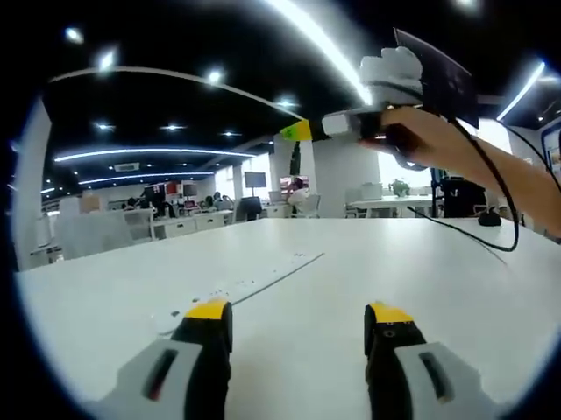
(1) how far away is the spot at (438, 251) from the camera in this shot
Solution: 0.26 m
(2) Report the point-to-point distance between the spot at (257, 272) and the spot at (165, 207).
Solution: 3.07 m
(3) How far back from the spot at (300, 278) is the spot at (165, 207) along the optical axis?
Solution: 2.29 m
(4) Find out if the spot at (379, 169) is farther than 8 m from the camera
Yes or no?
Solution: No
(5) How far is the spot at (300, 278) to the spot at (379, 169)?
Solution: 4.96 m
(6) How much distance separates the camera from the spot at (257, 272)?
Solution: 0.28 m
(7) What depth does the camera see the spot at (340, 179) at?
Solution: 5.23 m
